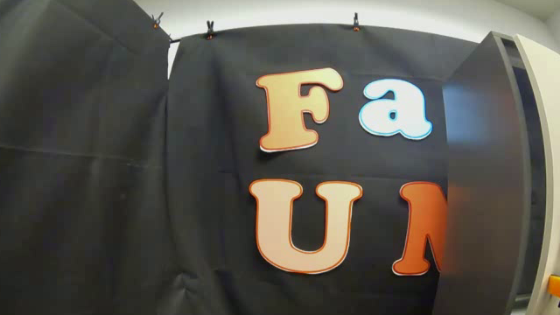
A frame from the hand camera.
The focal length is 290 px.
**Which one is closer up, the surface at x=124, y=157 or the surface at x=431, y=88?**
The surface at x=124, y=157.

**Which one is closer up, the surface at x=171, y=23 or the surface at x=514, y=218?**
The surface at x=514, y=218.

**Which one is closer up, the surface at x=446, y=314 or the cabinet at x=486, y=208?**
The cabinet at x=486, y=208.

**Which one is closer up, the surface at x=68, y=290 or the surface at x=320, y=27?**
The surface at x=68, y=290.

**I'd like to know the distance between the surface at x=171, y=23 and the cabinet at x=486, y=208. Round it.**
About 141 cm.

